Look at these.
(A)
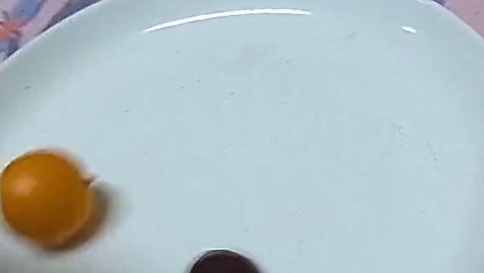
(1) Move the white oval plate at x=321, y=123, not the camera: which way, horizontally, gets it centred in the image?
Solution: left
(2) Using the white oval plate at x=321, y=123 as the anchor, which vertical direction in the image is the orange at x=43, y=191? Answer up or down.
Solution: down
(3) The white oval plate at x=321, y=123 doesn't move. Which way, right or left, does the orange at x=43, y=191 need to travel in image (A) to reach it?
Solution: right
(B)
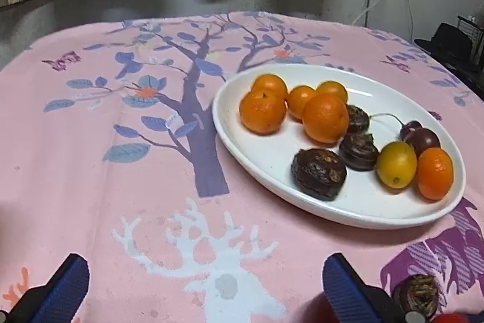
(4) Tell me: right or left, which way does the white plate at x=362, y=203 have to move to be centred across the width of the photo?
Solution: left
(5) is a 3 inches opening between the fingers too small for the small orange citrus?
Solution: nope
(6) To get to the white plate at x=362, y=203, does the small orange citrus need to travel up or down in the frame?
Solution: down
